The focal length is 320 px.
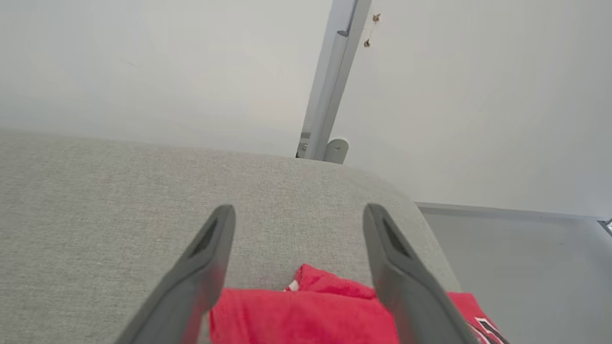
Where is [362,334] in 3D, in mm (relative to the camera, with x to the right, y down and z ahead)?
(36, 103, 206)

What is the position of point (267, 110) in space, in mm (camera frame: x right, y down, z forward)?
(-64, -103, 519)

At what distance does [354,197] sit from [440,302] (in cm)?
32.0

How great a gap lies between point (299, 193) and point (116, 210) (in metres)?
0.184

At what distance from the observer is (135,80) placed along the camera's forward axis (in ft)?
1.441

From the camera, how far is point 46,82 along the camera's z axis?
41.4cm

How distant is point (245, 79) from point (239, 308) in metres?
0.362

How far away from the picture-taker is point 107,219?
263 millimetres

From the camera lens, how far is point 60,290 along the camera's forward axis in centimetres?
21.0

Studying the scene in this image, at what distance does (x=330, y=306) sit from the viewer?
0.212 m

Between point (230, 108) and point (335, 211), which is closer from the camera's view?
point (335, 211)

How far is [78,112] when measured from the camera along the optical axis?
1.489 feet

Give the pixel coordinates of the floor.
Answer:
[520, 260]

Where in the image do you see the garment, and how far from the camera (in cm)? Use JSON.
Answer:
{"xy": [303, 331], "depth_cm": 19.7}

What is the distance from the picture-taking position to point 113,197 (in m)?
0.283

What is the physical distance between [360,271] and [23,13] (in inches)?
19.52

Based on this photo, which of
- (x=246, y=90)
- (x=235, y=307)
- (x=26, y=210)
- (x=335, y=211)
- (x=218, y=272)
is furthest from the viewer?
(x=246, y=90)

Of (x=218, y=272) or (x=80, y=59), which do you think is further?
(x=80, y=59)

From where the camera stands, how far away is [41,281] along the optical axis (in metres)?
0.211
